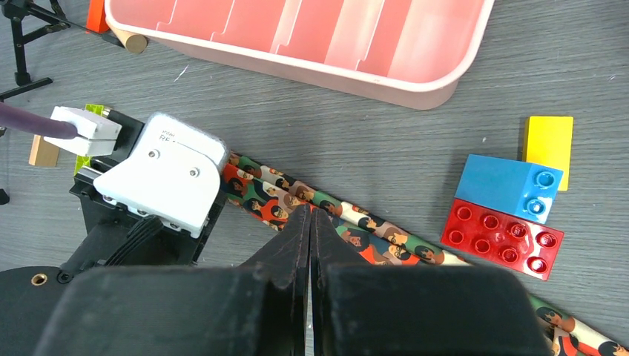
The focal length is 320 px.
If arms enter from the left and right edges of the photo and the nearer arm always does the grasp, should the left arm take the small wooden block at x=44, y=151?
Yes
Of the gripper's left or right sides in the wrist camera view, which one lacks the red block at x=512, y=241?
Left
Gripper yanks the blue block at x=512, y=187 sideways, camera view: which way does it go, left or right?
Left
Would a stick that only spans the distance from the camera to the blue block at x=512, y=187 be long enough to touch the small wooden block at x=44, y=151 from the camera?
No
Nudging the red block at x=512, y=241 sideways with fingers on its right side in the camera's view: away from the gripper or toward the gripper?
Toward the gripper
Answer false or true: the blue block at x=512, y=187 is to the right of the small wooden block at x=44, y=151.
True
